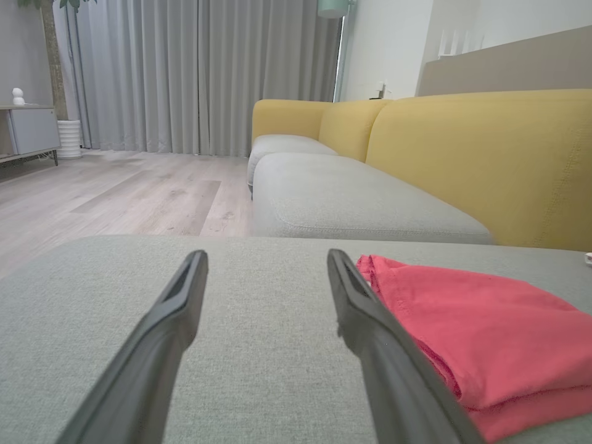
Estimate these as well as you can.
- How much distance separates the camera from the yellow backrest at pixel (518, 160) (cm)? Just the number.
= 77.4
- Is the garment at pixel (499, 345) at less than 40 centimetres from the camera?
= Yes.
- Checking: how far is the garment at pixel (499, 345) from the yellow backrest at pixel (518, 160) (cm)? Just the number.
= 70.1
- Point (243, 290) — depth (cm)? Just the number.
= 32.0
